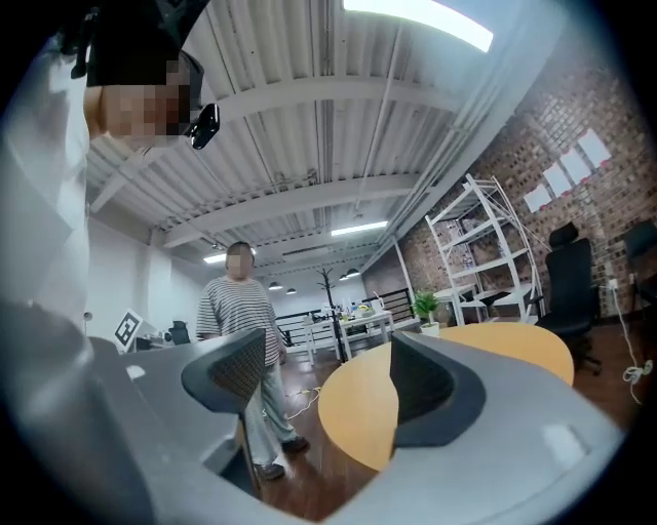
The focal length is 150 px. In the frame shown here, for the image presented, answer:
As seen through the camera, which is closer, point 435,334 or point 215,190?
point 435,334

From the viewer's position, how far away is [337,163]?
218.9cm

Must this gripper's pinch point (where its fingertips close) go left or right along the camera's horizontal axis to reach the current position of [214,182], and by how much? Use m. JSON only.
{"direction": "left", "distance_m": 1.728}

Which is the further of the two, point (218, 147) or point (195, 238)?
point (195, 238)

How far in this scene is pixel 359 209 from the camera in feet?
11.872

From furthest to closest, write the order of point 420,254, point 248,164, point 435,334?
1. point 420,254
2. point 248,164
3. point 435,334

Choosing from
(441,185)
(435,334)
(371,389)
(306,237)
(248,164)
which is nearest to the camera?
(371,389)

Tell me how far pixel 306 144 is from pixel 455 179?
240.8 cm

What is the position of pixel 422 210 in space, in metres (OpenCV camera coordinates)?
(2.094, -1.072, 3.068)

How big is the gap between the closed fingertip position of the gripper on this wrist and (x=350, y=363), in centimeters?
90.6

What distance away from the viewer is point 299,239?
4460 mm

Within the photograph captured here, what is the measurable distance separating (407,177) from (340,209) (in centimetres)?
157.6

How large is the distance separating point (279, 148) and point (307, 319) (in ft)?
10.529

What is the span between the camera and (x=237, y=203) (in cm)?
249.4

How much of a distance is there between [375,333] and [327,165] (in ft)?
13.174

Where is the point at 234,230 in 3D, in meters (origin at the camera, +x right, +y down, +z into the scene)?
(-2.184, -0.667, 3.271)

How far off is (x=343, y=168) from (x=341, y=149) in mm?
391

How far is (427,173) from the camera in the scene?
2032 millimetres

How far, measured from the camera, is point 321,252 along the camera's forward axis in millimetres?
4809

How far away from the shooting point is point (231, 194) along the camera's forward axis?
2257 mm

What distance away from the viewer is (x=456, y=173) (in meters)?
1.912

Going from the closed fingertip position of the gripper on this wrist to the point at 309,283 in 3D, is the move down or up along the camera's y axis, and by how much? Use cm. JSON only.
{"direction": "down", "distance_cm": 77.2}

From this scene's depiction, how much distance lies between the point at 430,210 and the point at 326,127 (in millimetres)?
2578

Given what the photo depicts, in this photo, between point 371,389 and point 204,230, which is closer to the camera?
point 371,389

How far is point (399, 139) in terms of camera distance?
6.069 feet

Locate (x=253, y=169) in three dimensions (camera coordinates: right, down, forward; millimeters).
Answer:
(-1094, -1299, 1949)

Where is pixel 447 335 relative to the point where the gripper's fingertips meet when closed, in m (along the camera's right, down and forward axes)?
(0.722, 0.412, 0.637)
